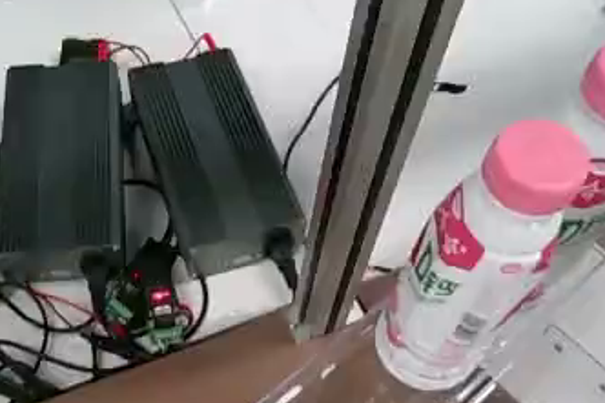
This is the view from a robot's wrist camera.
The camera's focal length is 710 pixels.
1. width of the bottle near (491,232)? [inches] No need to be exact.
The bottle near (491,232): about 2 inches.
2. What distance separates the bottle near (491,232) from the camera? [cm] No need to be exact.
It's about 31 centimetres away.
